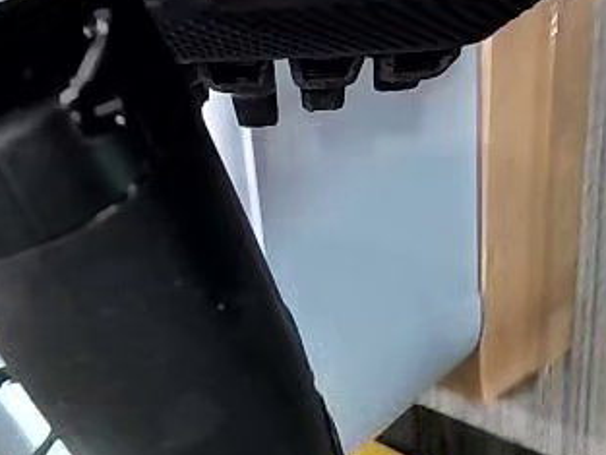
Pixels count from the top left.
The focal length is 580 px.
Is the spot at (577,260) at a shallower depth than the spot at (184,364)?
no
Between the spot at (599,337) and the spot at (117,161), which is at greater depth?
the spot at (599,337)
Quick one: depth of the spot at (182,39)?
The camera is 0.074 m from the spot at (182,39).
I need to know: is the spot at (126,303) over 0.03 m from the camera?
yes
